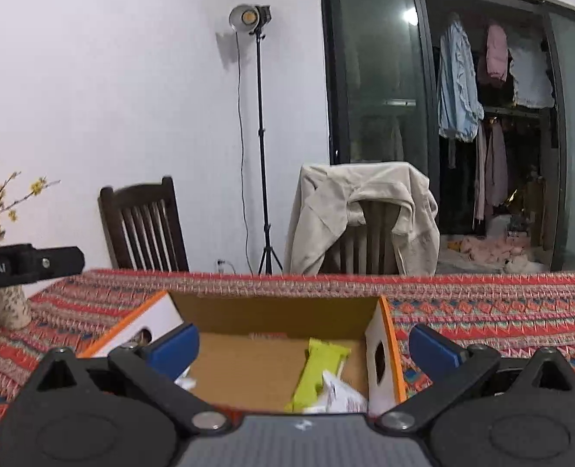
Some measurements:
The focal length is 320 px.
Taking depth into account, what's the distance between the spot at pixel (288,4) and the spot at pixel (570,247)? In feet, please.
8.8 ft.
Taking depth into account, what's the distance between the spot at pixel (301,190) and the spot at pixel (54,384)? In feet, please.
3.9 ft.
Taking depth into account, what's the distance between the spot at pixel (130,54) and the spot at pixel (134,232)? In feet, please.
2.2 ft.
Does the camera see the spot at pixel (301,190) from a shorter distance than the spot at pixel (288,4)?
Yes.
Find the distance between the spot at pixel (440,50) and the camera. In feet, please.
7.0 ft.
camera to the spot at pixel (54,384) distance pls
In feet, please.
0.2 ft.
